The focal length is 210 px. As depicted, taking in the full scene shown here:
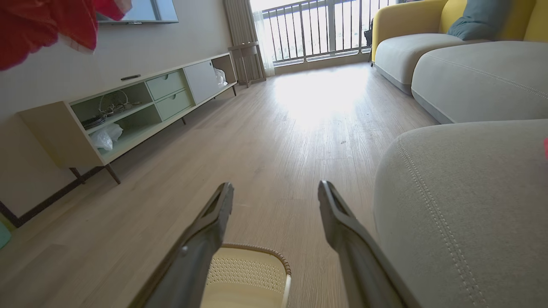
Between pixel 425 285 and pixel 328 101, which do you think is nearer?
pixel 425 285

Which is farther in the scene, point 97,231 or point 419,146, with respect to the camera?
point 97,231

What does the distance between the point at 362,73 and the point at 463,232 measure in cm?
248.0

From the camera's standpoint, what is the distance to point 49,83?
1.119m

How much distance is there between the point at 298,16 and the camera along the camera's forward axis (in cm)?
310.0

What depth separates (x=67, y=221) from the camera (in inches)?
39.26

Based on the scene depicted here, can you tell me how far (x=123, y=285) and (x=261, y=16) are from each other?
3.478 metres

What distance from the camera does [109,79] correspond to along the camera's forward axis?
1.446 meters

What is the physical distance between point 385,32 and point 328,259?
7.975 feet

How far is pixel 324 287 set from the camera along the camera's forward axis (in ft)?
1.716

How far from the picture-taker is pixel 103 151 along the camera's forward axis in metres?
1.183

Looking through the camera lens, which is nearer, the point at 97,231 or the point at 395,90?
the point at 97,231

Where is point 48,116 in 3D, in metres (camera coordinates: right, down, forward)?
(-1.128, -0.184, 1.014)

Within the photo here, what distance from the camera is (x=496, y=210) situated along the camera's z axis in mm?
227

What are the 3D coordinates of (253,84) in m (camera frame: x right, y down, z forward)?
(-0.286, -0.976, 3.005)

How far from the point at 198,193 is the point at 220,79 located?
1.572 meters

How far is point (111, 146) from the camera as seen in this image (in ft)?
3.960

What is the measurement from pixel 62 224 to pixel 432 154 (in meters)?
1.477

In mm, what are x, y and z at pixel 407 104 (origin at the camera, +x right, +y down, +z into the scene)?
(897, -330, 1397)

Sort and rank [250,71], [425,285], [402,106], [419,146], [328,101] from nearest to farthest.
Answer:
[425,285], [419,146], [402,106], [328,101], [250,71]

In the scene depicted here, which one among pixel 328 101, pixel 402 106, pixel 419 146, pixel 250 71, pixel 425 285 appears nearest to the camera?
pixel 425 285

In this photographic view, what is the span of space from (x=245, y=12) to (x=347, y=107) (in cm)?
234.3

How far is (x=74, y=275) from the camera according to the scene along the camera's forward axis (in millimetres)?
705
